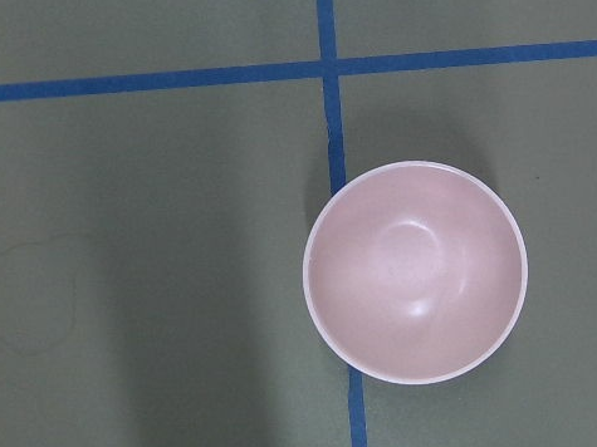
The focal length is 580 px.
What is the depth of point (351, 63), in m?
0.36
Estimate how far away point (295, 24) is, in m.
0.36
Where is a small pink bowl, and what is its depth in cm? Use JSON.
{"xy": [416, 271], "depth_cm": 36.5}
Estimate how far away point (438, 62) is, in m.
0.36
